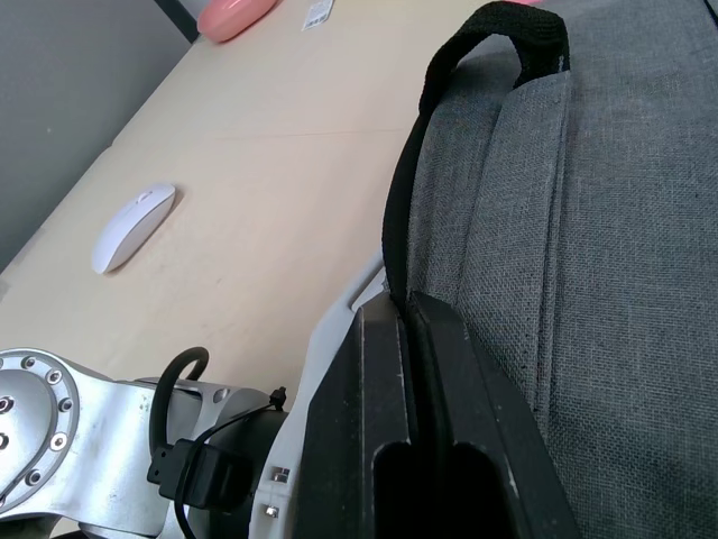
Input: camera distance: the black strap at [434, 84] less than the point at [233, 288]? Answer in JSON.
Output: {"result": true}
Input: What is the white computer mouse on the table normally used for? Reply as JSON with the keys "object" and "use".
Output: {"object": "computer mouse", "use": "moving the pointer and clicking on a computer"}
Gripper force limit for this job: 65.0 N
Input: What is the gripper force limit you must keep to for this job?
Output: The gripper force limit is 65.0 N.
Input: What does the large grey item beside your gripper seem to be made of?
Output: Woven fabric
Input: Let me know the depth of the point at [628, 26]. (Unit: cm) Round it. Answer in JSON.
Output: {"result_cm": 14}
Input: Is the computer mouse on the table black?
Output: No, it's white.
